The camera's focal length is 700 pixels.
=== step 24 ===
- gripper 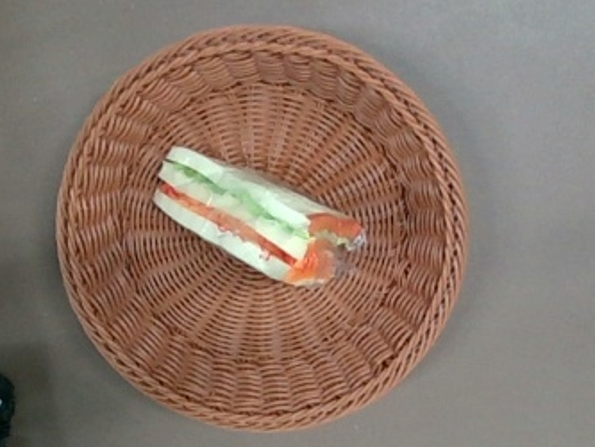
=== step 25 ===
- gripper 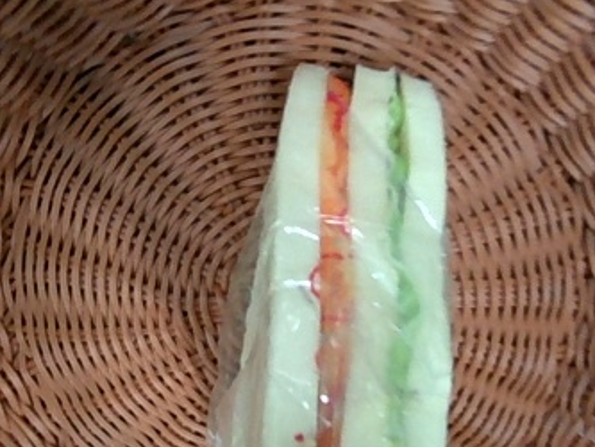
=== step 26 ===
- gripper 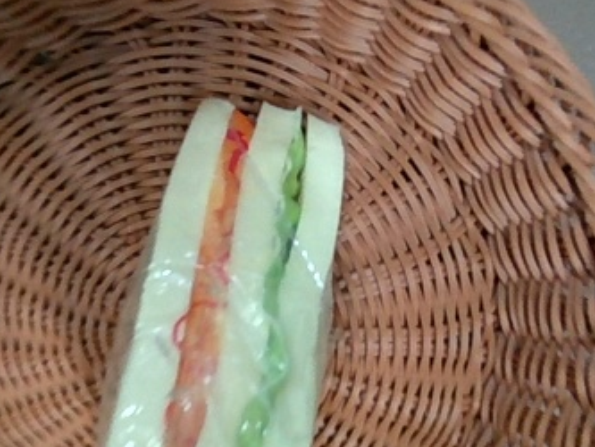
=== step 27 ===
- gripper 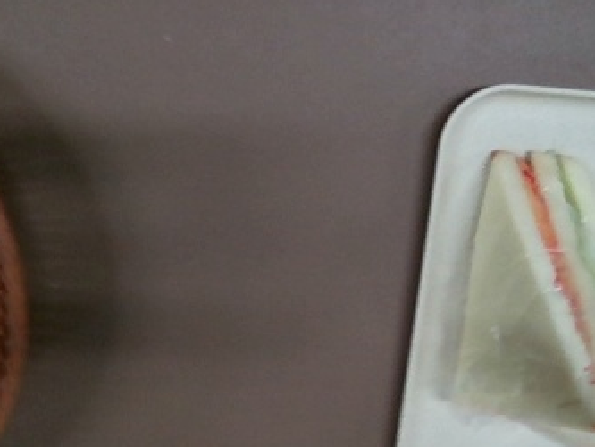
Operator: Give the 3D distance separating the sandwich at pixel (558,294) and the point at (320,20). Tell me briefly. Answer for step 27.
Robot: 184 mm
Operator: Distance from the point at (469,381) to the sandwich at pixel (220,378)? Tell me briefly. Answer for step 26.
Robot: Best guess: 116 mm.
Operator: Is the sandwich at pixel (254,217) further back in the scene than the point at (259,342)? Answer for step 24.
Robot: nope
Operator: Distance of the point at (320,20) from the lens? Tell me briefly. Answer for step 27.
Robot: The depth is 366 mm.
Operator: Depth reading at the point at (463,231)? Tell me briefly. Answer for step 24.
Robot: Estimated at 491 mm.
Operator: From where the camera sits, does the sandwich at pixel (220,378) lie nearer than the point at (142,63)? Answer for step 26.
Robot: yep
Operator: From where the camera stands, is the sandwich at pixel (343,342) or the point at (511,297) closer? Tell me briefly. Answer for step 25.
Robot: The sandwich at pixel (343,342).
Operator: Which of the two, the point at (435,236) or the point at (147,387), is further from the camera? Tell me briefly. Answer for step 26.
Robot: That's the point at (435,236).
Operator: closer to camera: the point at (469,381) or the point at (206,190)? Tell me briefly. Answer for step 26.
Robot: The point at (206,190) is nearer.
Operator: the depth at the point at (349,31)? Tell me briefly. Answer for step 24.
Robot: It's about 524 mm away.
